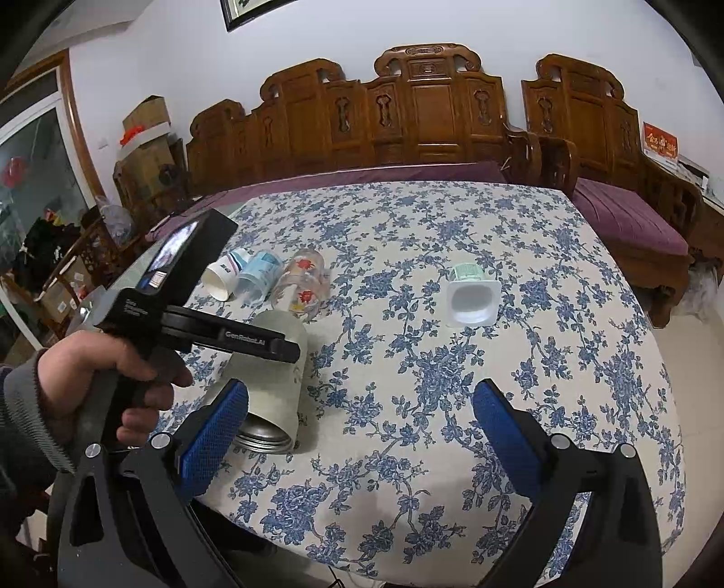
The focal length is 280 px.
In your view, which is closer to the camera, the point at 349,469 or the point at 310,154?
the point at 349,469

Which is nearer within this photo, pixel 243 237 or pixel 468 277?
pixel 468 277

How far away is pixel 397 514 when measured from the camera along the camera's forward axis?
180 mm

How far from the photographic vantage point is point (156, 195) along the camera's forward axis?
1.473m

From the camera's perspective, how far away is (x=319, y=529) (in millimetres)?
177

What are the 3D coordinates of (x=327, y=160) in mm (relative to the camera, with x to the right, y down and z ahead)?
(-176, -782, 1356)

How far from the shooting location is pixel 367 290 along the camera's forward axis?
0.395 m

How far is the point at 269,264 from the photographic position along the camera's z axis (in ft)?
1.380

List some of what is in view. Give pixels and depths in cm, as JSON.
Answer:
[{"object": "table", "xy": [543, 362], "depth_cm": 25.4}]

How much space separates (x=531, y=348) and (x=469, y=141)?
1198mm

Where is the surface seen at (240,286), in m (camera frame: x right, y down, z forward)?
(-0.190, -0.030, 0.412)

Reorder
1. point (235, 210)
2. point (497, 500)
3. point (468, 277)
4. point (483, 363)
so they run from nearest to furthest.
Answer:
1. point (497, 500)
2. point (483, 363)
3. point (468, 277)
4. point (235, 210)

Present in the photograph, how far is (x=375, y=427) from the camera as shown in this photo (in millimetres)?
246

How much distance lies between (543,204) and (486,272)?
33.4 centimetres

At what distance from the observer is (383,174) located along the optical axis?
3.755ft

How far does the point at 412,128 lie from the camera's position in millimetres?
1141

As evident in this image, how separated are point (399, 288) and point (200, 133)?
203.0 centimetres

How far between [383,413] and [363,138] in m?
1.373
